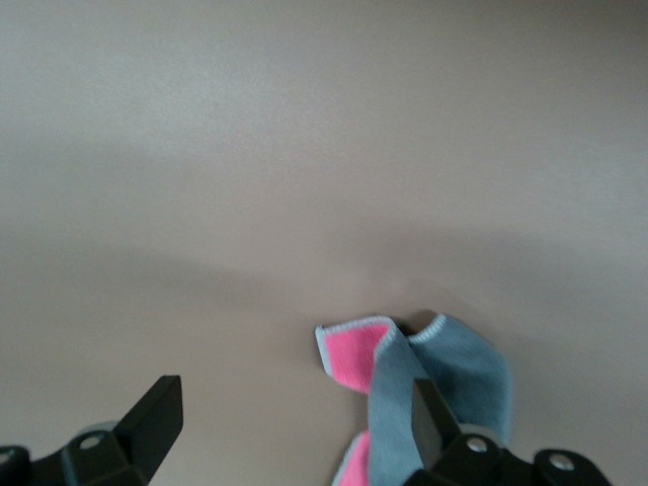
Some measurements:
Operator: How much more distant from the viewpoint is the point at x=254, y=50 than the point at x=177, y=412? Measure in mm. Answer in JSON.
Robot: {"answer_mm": 120}
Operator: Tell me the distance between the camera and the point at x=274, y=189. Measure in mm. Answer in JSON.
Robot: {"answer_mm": 283}
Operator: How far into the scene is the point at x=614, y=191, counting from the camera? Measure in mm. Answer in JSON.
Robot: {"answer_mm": 265}
